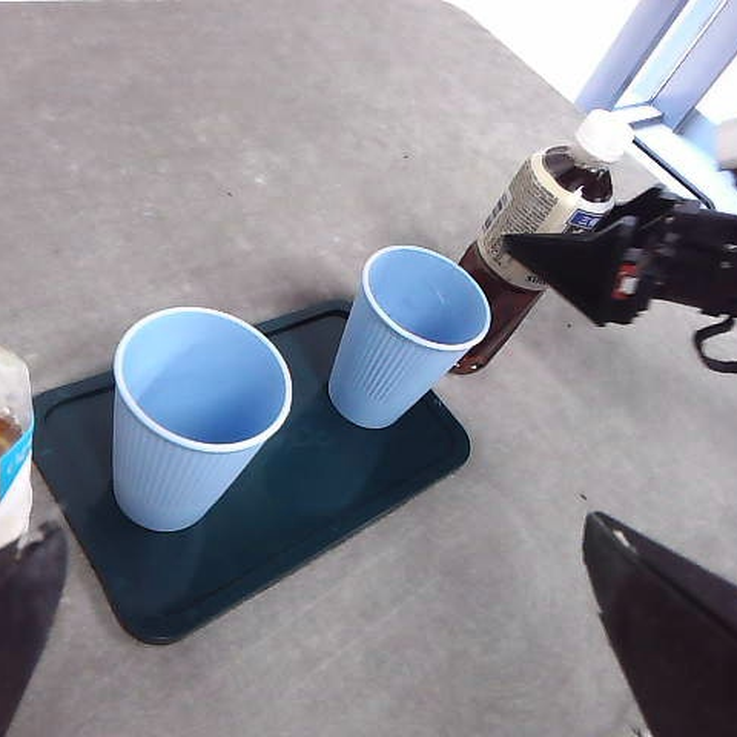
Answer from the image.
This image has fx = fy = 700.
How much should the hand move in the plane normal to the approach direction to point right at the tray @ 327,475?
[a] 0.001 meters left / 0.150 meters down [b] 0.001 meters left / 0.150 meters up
[a] 0.001 meters left / 0.150 meters down

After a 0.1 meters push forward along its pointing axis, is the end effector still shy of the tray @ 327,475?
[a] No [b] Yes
[b] Yes

